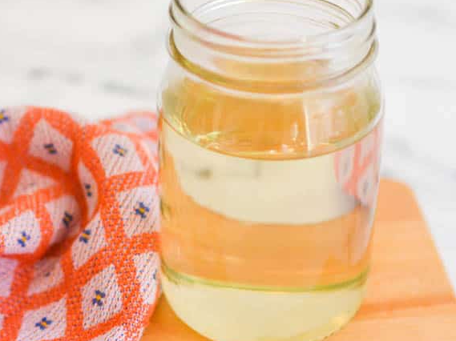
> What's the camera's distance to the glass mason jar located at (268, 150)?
The glass mason jar located at (268, 150) sits about 50.6 cm away.
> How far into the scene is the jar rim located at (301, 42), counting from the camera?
Around 47.8 cm.
